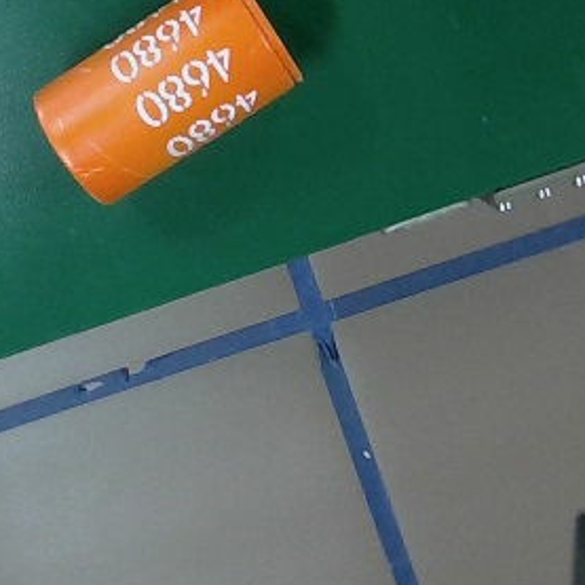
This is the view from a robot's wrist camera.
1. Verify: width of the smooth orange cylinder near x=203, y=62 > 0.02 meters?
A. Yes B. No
A.
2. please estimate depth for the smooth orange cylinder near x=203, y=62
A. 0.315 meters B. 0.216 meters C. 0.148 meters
A.
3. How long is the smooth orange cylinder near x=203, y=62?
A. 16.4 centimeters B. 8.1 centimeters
B.
